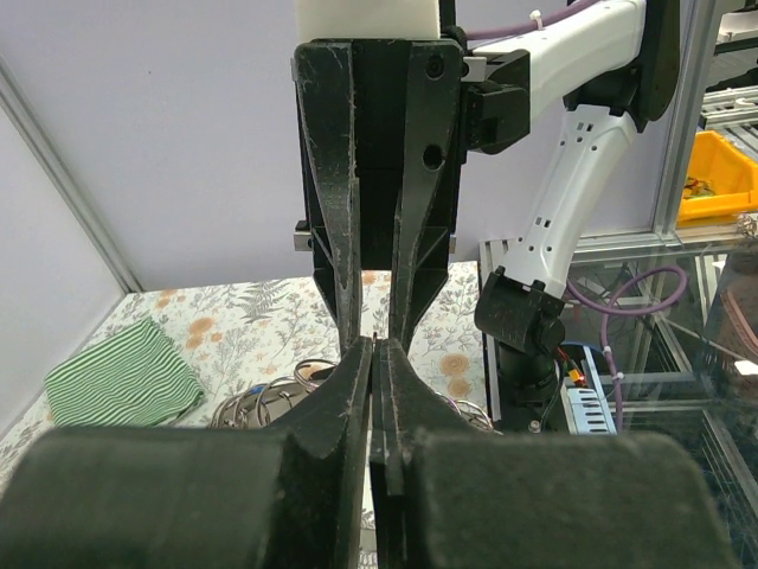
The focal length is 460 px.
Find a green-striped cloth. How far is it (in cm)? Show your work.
Location: (130, 379)
Edges: (55, 423), (180, 357)
Size in pixels = √((180 - 55)² + (423 - 357)²) = 141 px
Actual size ≈ 20.0 cm
Depth = focal length · actual size / size in pixels = 460 · 20.0 / 141 = 65.2 cm
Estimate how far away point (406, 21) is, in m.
0.167
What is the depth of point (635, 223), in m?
0.769
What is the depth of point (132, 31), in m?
0.676
